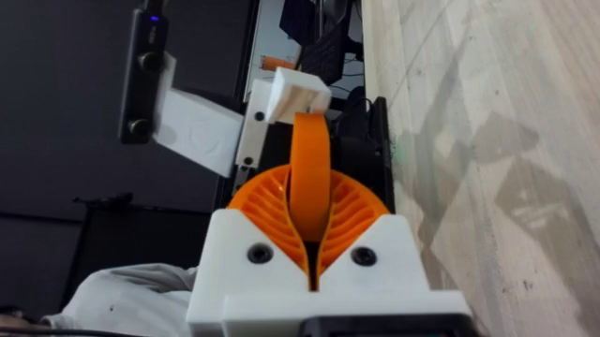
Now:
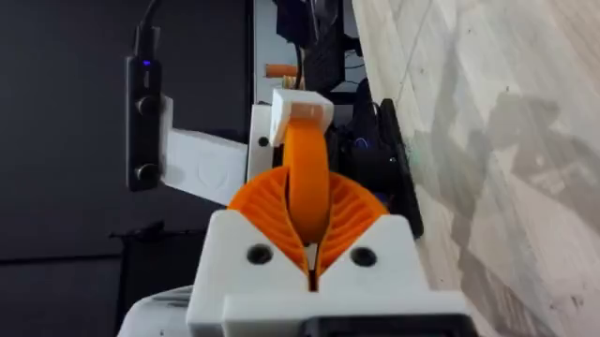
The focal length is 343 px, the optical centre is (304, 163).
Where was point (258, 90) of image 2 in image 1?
[251, 80]
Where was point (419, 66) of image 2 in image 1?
[417, 68]
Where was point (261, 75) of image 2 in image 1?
[256, 67]
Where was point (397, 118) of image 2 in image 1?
[388, 116]
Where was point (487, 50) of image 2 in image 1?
[485, 56]
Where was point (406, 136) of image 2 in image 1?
[394, 133]
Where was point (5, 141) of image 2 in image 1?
out of view
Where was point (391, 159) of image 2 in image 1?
[376, 153]
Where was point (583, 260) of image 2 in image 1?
[540, 251]
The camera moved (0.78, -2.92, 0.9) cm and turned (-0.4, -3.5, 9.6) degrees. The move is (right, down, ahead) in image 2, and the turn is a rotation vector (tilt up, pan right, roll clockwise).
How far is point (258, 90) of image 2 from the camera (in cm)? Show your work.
Same point in image 1: (251, 80)
Lens distortion: small
Corrected for the turn = (251, 80) rotated by (0.4, 3.5, -9.6) degrees = (259, 86)
Disparity in y = 86 - 90 = -4 px, too small to triangulate
Estimated depth ≈ 244.5 cm
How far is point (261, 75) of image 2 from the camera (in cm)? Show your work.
Same point in image 1: (256, 67)
Lens distortion: small
Corrected for the turn = (256, 67) rotated by (0.4, 3.5, -9.6) degrees = (262, 73)
Disparity in y = 73 - 75 = -2 px, too small to triangulate
Estimated depth ≈ 248.7 cm
